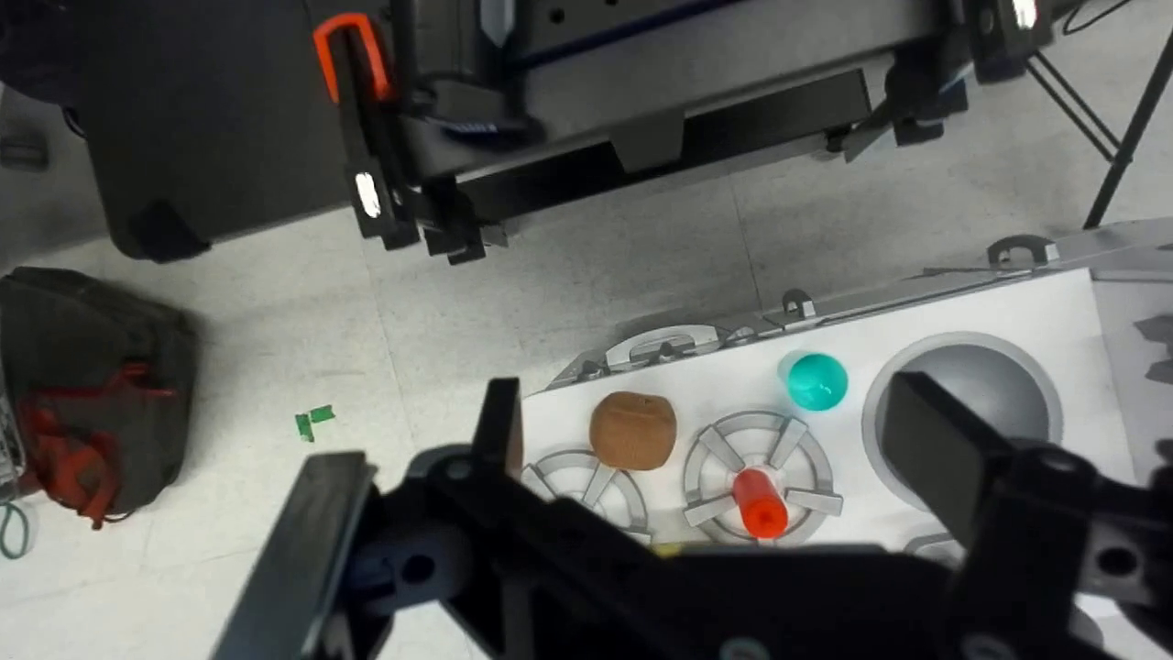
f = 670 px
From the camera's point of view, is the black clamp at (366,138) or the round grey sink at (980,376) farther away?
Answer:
round grey sink
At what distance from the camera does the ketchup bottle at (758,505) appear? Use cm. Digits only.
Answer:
52.9
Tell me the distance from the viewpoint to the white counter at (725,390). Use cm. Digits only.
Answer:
62.2
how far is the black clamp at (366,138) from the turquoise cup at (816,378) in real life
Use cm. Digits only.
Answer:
39.6
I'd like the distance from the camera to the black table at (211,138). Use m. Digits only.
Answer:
0.345
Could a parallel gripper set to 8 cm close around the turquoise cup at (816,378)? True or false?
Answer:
true
